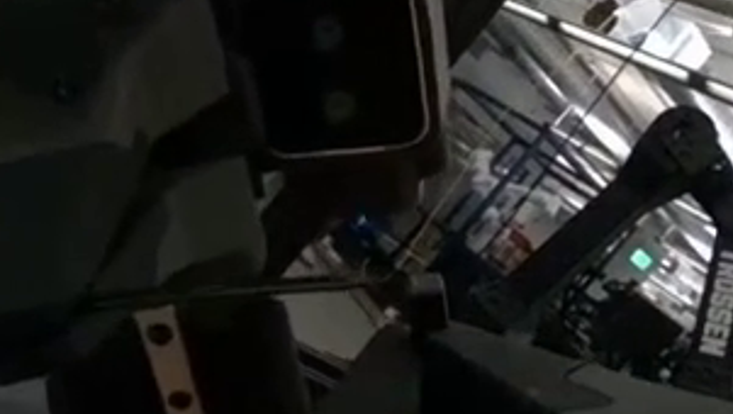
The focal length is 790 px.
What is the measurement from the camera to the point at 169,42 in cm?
14.8

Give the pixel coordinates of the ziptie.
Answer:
[300,288]

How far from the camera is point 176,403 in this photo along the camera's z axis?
0.200m

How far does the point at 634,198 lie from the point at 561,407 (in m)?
0.708

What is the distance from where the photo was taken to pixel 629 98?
4.761 m

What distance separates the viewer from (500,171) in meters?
4.810

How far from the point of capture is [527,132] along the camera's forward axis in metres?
4.799

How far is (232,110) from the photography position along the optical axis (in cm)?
16.7

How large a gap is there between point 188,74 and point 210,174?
22mm

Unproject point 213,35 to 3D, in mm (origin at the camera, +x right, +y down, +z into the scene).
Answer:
(-31, -35, 160)

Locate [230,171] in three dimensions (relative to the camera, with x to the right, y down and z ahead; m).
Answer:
(-0.029, -0.007, 0.169)

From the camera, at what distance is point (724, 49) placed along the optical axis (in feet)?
15.016

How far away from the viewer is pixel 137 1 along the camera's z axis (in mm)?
147
